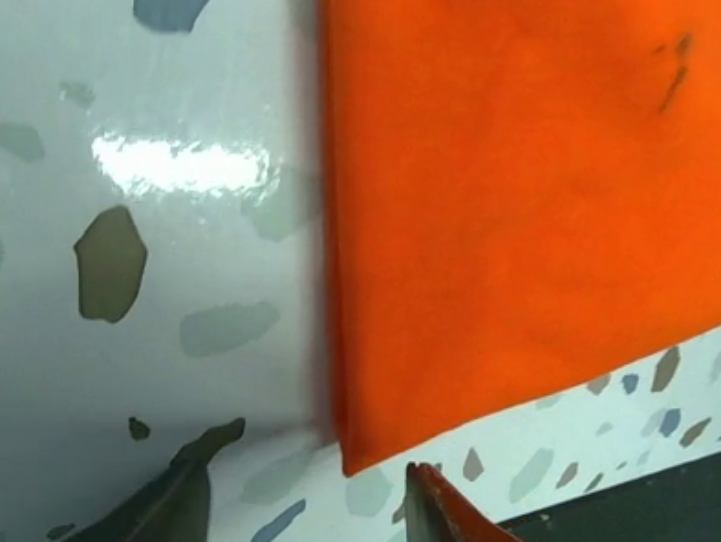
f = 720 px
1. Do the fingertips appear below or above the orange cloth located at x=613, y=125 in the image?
In the image, the fingertips are below the orange cloth located at x=613, y=125.
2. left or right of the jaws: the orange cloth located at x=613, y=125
Going by the photo, right.
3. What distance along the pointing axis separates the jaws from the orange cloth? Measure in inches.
About 2.2 inches.
